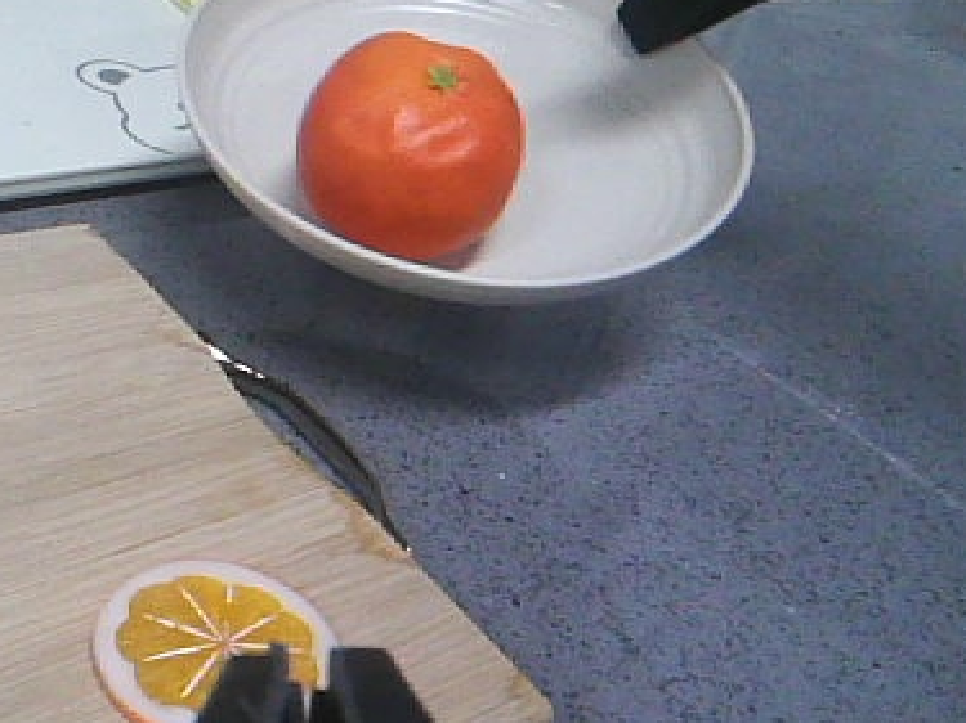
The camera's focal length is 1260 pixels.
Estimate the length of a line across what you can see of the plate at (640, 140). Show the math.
Real size ~ 19.4 cm
Edge pixels: (182, 60), (748, 173)
Size in pixels = sqrt((748 - 182)**2 + (173 - 60)**2) = 577 px
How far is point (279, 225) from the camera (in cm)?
39.8
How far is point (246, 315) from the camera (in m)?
0.445
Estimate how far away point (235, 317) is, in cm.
44.2
